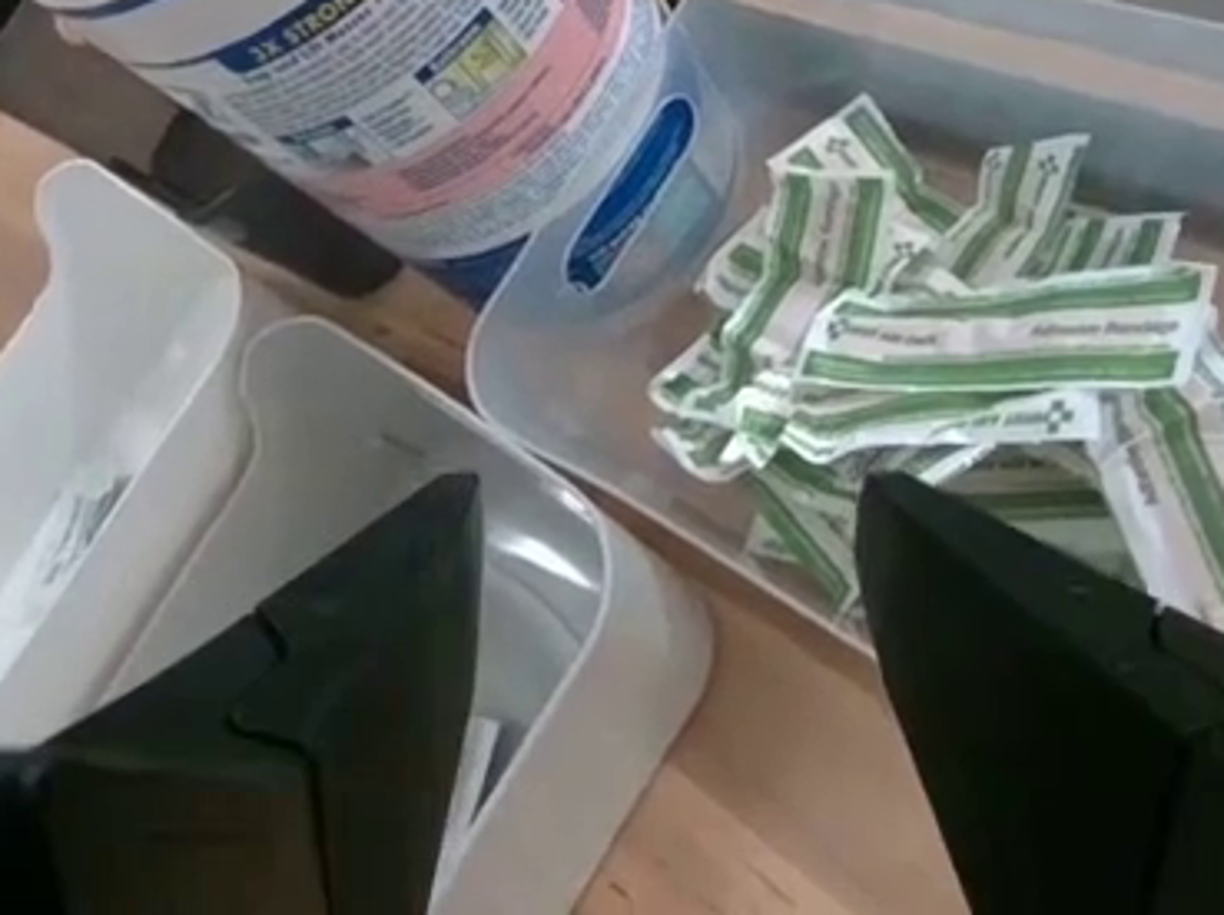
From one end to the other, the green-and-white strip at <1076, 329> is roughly eighty-three millimetres.
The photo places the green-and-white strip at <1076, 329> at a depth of two hundred twelve millimetres.
